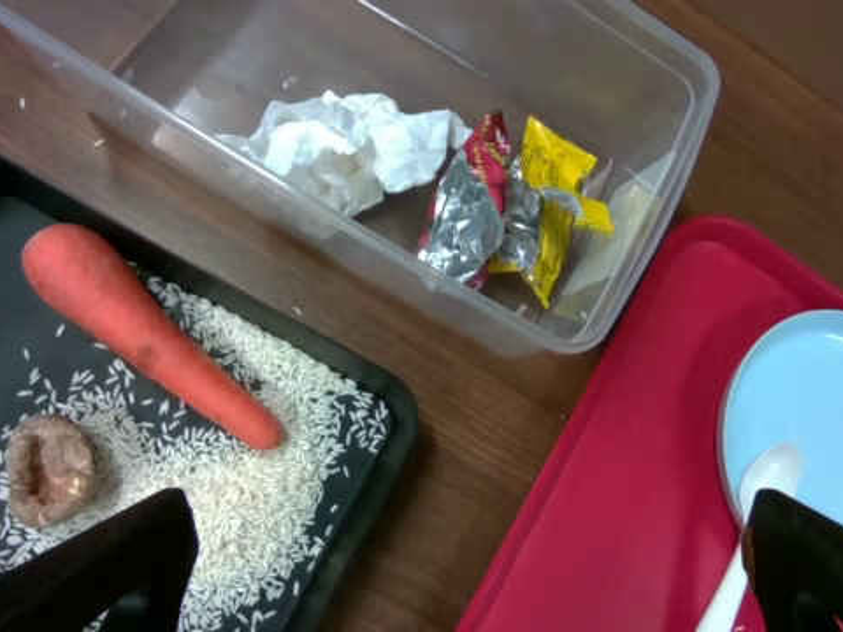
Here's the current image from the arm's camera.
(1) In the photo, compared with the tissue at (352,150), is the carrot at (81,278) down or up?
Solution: down
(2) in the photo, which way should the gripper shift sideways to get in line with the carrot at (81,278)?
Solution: left
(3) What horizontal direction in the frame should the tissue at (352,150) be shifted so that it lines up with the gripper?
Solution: right
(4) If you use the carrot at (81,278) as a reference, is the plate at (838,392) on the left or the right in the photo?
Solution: right
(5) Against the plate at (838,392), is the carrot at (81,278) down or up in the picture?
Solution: up
